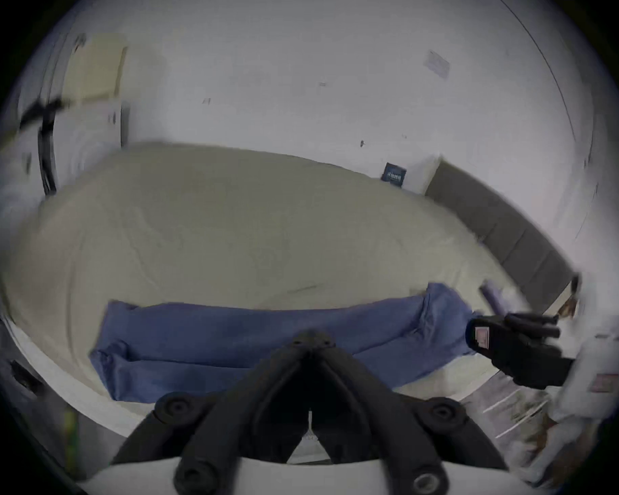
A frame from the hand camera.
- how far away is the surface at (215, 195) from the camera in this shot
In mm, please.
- Approximately 445 mm.
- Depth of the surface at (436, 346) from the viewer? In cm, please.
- Around 23.2 cm.
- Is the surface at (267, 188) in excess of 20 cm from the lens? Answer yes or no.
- yes
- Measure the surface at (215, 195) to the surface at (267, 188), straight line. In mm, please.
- Approximately 161 mm.
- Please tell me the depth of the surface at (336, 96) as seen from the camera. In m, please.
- The depth is 0.881 m.
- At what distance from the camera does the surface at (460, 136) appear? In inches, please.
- Depth: 39.7 in.
